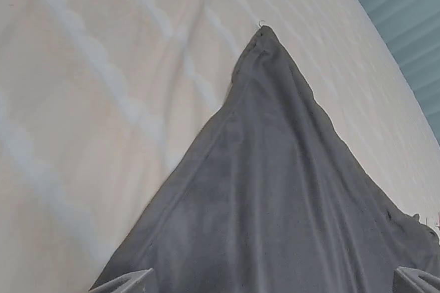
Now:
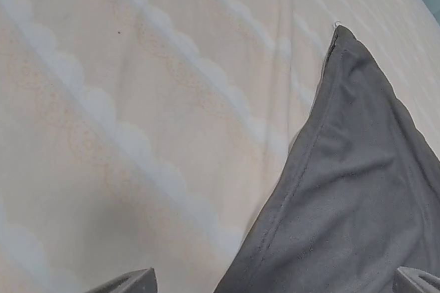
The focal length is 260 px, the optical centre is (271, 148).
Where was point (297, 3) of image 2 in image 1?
[215, 0]
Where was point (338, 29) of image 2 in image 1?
[261, 29]
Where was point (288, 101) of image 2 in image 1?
[173, 86]
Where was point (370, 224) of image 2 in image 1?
[260, 227]
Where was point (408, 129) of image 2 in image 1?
[327, 135]
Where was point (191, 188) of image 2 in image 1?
[38, 155]
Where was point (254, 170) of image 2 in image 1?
[115, 148]
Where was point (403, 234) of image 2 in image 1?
[308, 243]
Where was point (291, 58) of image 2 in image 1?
[189, 46]
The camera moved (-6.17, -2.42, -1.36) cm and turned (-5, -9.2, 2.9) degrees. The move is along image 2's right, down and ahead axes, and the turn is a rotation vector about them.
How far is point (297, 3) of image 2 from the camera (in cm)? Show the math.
In image 1: (215, 0)
Lens distortion: too large to triangulate
Estimated depth ≈ 28.2 cm
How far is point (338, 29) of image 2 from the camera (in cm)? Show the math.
In image 1: (261, 29)
Lens distortion: too large to triangulate
Estimated depth ≈ 30.6 cm
